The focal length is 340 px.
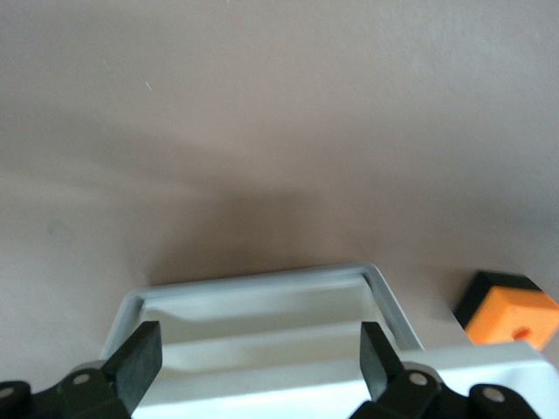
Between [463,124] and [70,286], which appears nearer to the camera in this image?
[463,124]

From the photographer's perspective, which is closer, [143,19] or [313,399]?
[313,399]

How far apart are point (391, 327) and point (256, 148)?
8.48 inches

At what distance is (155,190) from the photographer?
1.098 ft

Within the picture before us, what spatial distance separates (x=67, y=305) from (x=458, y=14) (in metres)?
0.499

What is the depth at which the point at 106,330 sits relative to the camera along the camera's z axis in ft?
1.386

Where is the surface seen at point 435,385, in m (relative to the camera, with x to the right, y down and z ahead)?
(0.047, 0.052, 0.102)

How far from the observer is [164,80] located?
0.286 meters

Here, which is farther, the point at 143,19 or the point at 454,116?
the point at 454,116

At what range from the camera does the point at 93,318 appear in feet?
1.350

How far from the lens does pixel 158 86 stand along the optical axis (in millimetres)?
288

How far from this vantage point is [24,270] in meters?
0.371

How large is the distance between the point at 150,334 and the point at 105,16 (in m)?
0.252

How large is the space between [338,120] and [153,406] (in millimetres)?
262

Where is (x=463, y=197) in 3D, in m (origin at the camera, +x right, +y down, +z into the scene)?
(0.195, -0.017, 0.362)

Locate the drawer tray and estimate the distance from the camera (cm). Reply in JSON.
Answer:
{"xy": [262, 284], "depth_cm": 38.2}

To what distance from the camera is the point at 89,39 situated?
268mm

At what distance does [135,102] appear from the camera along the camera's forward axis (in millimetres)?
293
